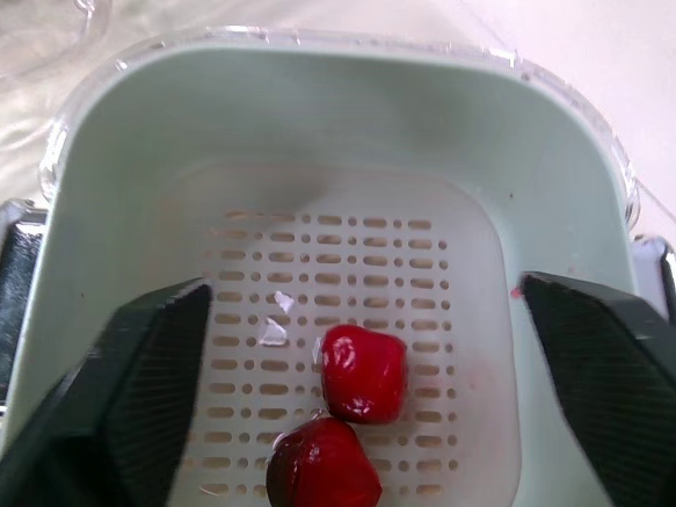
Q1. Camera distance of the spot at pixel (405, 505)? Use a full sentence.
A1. From where the picture was taken, the spot at pixel (405, 505) is about 146mm away.

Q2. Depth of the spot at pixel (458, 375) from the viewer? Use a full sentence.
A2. From the look of it, the spot at pixel (458, 375) is 160mm from the camera.

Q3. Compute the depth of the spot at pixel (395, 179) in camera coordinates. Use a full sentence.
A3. Seen from the camera, the spot at pixel (395, 179) lies at a depth of 180mm.

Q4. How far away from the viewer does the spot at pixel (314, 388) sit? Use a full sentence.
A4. The spot at pixel (314, 388) sits 156mm from the camera.

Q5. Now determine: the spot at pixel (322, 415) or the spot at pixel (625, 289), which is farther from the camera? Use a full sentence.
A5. Checking the spot at pixel (322, 415) against the spot at pixel (625, 289), the farther from the camera turns out to be the spot at pixel (322, 415).

